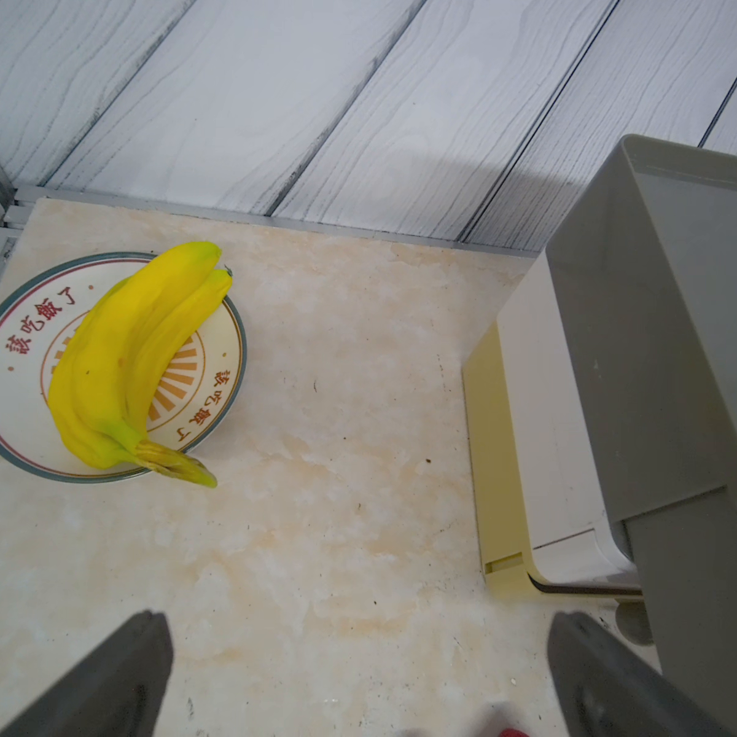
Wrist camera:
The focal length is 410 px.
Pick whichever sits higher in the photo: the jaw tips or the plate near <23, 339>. the plate near <23, 339>
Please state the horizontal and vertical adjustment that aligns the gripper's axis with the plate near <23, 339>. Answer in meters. 0.258 m left, 0.026 m down
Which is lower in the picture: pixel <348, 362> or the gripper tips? the gripper tips
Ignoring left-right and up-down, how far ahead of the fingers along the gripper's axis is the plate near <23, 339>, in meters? 0.248 m
